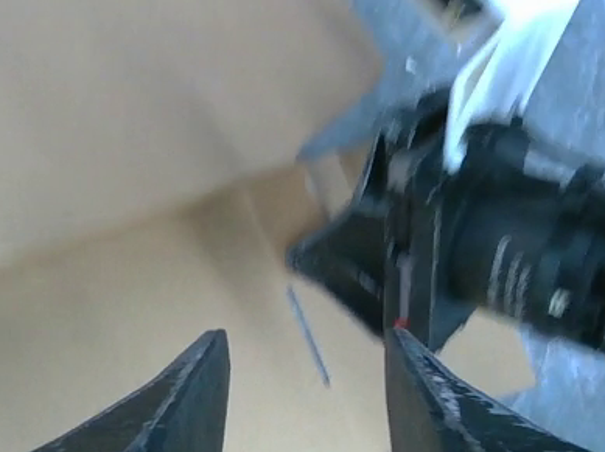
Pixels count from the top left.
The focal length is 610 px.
Q: what's the real distance the surface at (210, 423) to the surface at (582, 78)
A: They're about 0.464 m apart.
Q: At what distance from the camera does the surface at (52, 387) appear?
A: It's about 0.265 m away.
Q: Need the closer of the surface at (210, 423) and the surface at (582, 78) to the camera.
A: The nearer one is the surface at (210, 423).
